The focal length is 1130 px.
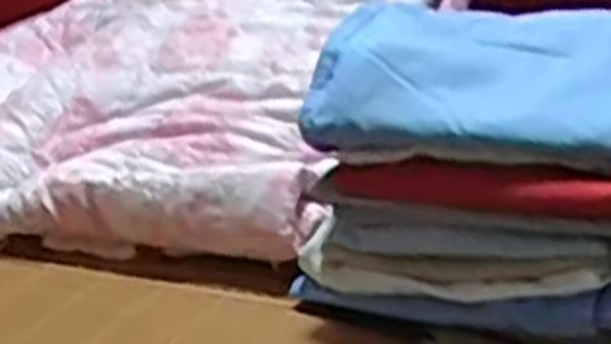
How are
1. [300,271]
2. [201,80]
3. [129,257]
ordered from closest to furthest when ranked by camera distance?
[300,271]
[129,257]
[201,80]

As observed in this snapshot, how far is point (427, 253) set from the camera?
0.85 m

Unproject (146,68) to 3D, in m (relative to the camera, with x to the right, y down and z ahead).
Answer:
(-0.169, -0.110, 1.198)

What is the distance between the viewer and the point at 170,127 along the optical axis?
1117mm

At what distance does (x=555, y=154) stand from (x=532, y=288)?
9.4cm

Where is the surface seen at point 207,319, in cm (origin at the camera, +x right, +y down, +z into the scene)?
(-8.2, 12.4, 94.5)

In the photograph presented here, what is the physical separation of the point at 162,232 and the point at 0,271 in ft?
0.52

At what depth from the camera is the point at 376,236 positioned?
0.87m

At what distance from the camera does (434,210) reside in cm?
82.7

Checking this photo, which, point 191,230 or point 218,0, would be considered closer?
point 191,230

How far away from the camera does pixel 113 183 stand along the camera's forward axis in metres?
1.04

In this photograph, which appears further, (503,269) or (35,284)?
(35,284)

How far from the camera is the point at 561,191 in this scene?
0.77 meters

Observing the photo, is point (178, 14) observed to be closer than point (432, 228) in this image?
No

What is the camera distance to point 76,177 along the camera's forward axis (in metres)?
1.06

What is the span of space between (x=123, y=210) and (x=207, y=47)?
0.24 m

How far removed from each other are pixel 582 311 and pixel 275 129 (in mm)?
390

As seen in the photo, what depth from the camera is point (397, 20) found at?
0.92 meters

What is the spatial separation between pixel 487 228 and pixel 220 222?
266 mm

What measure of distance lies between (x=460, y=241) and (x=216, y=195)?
26.0 cm

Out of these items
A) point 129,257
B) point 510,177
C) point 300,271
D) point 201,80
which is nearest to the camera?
point 510,177

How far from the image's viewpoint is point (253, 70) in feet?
3.73

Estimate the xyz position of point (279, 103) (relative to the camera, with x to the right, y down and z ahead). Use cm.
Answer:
(-2.5, -6.5, 108.3)
